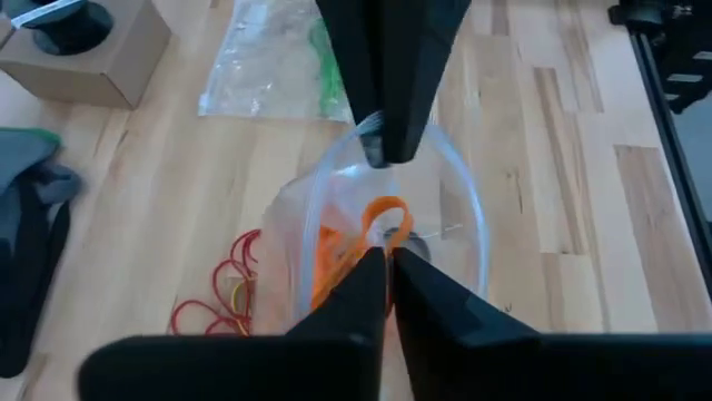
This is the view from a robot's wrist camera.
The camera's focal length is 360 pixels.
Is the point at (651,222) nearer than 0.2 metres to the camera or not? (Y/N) N.
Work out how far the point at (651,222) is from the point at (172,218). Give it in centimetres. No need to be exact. Approx. 43 centimetres.
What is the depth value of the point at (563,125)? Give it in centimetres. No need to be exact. Approx. 37 centimetres.
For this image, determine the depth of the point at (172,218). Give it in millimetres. Approx. 315 millimetres.
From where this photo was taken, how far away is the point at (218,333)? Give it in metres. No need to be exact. Approx. 0.28 metres.
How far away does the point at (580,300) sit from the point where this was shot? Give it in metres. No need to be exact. Approx. 0.30 metres.
